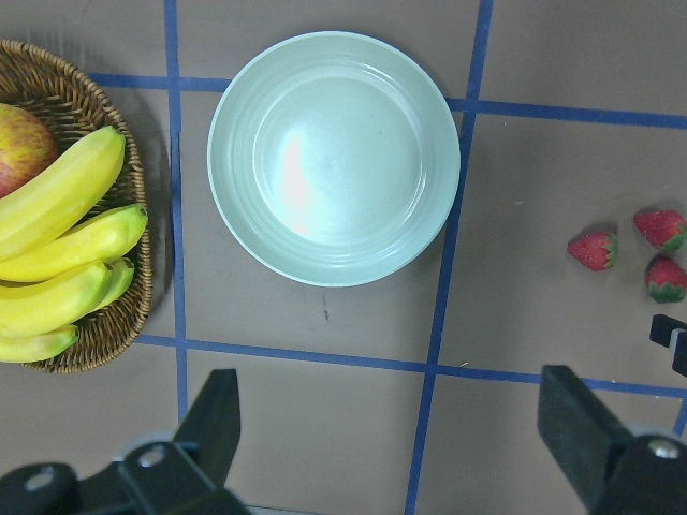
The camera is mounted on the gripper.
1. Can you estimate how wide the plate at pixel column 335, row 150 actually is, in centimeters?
19.6 centimeters.
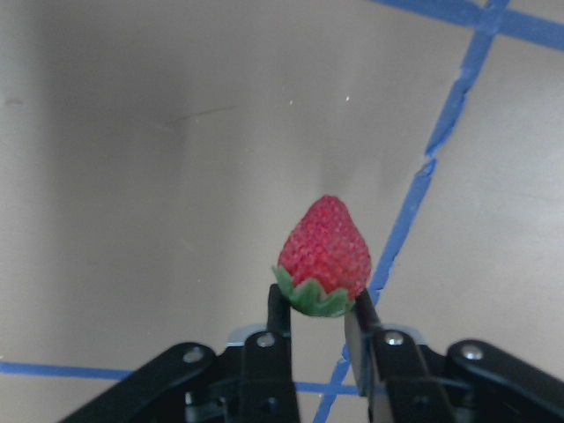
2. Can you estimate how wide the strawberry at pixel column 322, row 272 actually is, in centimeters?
3.3 centimeters.
